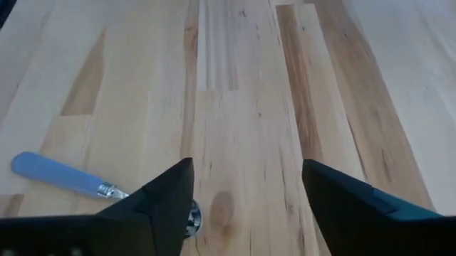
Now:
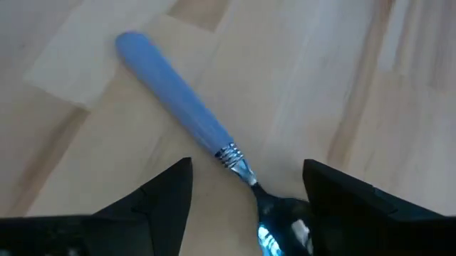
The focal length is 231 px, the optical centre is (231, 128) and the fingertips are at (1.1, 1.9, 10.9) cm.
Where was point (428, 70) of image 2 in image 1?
[227, 80]
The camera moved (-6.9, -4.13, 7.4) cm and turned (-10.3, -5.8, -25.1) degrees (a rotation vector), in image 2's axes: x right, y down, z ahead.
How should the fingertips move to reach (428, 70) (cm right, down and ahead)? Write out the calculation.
Match in image 1: (227, 80)
Lens distortion: small
With the camera's turn undone = (227, 80) rotated by (10.3, 5.8, 25.1) degrees = (282, 44)
Parallax in x = 282 - 428 = -146 px
Pixels from centre = 282 - 231 = 51 px
Depth = (focal length × move right - pixels from centre × move ahead) / parallax = (231 × (-6.9) - 51 × 7.4) / (-146) = (-1593.9 - 377.4) / (-146) = -1971.3 / (-146) = 13.5 cm
Right of the camera = (x - centre x) × depth / focal length = (428 - 231) × 13.5 / 231 = 11.5 cm
Down from the camera = (y - centre y) × depth / focal length = (70 - 128) × 13.5 / 231 = -3.4 cm
From the fingertips = (right, down, depth) - fingertips = (11.5, -3.4, 13.5) - (1.1, 1.9, 10.9) = (10.4, -5.3, 2.6) cm
Between the fingers? no
